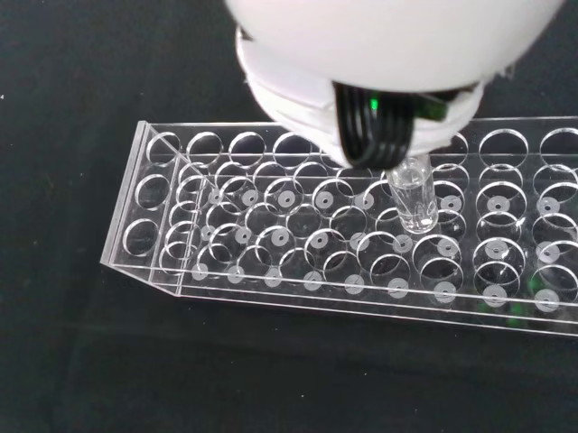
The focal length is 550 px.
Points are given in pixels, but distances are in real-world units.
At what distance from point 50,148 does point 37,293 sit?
10.8cm

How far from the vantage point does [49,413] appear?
12.88 inches

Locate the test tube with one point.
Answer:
[413, 198]

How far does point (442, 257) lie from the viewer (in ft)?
0.93

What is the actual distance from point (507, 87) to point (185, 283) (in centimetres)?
21.7

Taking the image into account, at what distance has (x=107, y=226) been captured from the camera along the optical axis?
362 mm

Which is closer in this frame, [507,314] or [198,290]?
[507,314]

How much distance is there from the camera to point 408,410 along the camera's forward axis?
0.889ft

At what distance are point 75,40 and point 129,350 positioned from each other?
0.25 meters

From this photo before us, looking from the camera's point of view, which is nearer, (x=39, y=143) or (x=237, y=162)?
(x=237, y=162)

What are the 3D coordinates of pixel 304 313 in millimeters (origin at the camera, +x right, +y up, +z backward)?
(7, -53, -303)

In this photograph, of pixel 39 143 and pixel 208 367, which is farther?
pixel 39 143

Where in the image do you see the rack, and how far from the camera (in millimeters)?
[272, 244], 316 millimeters

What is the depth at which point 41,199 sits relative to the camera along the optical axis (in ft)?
1.27

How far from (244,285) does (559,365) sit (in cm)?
16.4

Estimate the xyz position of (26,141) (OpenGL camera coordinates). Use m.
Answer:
(-0.196, 0.056, -0.411)

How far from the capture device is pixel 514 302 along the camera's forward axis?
0.27 m

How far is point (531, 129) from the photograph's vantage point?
29.9cm

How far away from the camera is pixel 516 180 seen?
0.944 feet
